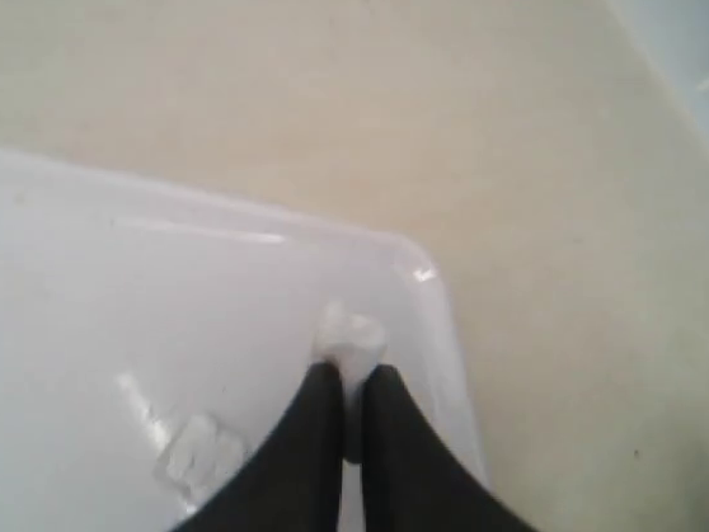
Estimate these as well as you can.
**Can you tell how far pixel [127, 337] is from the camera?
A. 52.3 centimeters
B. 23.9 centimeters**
B

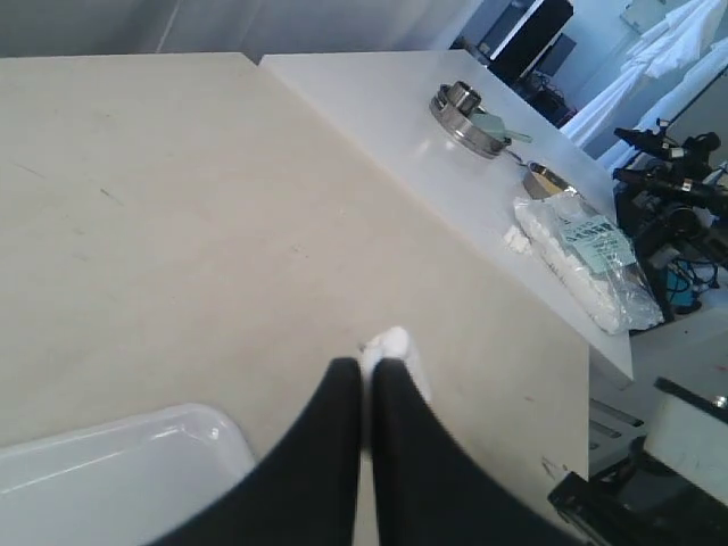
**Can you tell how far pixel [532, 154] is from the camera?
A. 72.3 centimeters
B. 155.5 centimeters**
B

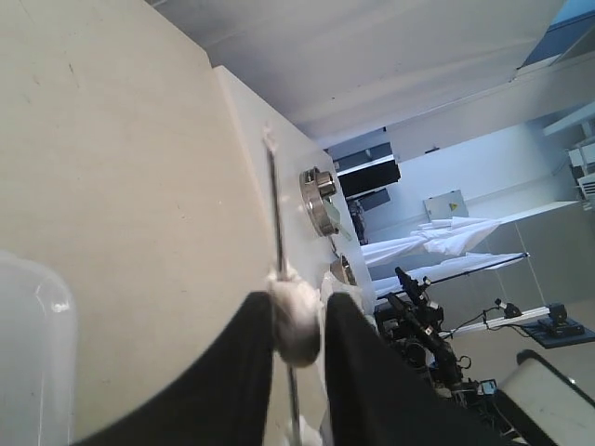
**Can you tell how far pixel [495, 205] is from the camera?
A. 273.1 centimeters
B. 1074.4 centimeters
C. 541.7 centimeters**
C

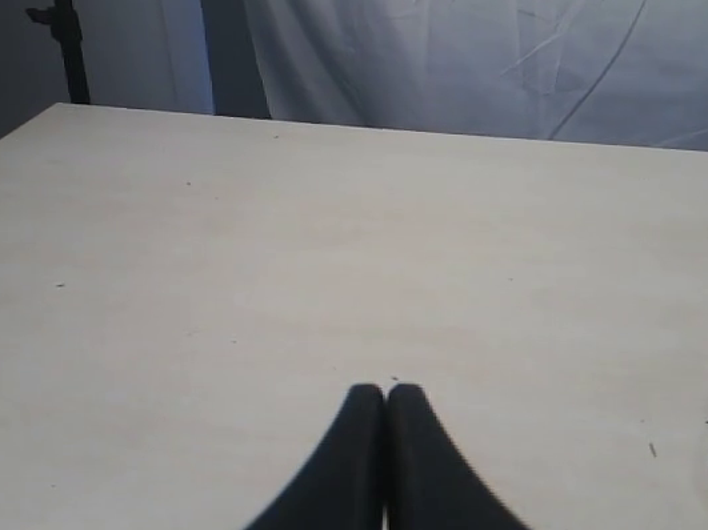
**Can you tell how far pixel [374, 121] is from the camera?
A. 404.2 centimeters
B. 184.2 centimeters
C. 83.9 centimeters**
C

